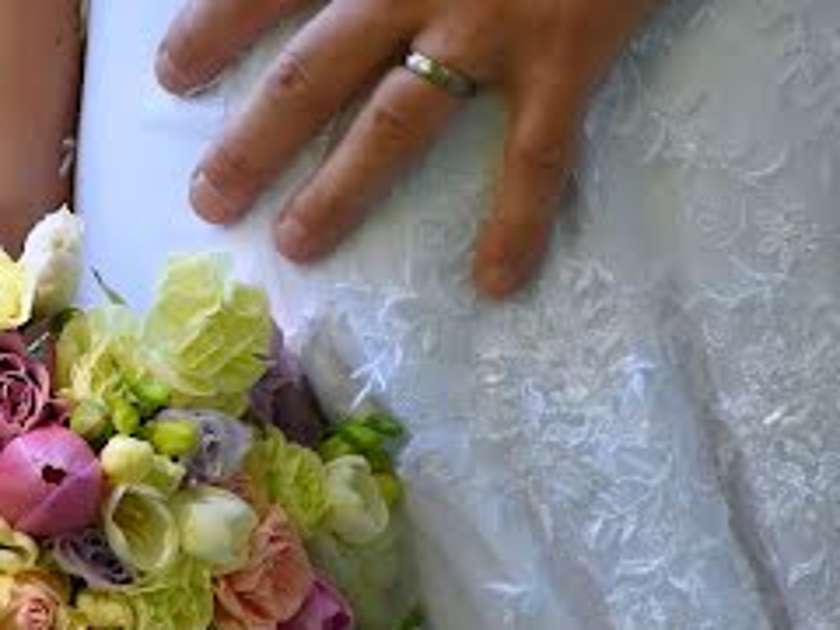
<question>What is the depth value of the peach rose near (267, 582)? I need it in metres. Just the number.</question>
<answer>1.456</answer>
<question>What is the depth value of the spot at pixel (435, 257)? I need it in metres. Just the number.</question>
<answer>1.487</answer>
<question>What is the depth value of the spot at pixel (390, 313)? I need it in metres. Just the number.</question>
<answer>1.489</answer>
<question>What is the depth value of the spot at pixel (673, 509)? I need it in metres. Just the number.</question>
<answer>1.479</answer>
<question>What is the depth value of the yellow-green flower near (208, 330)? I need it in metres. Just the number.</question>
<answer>1.447</answer>
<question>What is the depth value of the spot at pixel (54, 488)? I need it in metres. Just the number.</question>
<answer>1.442</answer>
